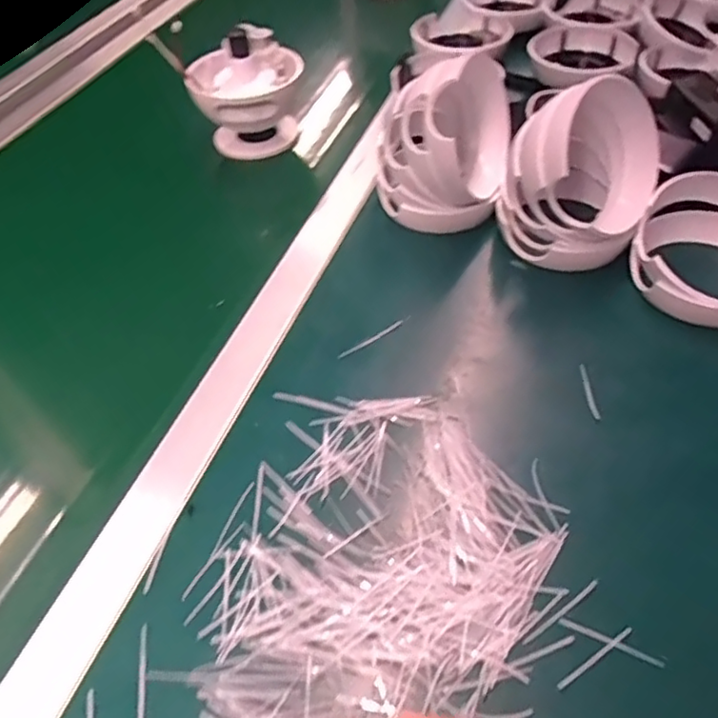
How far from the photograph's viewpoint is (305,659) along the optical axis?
332 mm

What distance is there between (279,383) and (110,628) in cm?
19.0

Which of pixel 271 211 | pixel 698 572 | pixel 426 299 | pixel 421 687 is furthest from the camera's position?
pixel 271 211

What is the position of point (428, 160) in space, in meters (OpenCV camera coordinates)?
(0.055, -0.159, 0.502)

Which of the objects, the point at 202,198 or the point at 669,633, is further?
the point at 202,198

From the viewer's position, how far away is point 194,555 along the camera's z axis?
1.235 feet

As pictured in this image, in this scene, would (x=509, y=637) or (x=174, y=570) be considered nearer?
(x=509, y=637)

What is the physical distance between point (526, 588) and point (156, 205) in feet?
1.85

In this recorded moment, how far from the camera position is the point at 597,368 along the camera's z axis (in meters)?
0.45

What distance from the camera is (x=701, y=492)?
402 mm

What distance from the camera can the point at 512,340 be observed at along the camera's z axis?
48.0cm

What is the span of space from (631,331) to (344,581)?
0.28 metres

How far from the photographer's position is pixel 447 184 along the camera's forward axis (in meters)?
0.51

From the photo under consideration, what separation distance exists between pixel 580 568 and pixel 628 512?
0.06 m

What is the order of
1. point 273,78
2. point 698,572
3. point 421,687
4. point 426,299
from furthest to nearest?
point 273,78
point 426,299
point 698,572
point 421,687

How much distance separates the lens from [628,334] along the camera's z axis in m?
0.47

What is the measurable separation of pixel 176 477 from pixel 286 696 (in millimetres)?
156

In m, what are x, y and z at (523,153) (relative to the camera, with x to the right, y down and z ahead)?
(0.128, -0.159, 0.487)

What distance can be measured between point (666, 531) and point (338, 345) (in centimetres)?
25.4

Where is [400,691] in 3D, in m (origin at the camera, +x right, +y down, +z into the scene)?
(0.021, 0.169, 0.318)

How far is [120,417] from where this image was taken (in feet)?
2.52

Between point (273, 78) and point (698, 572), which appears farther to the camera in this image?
point (273, 78)

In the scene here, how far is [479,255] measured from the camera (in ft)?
1.78
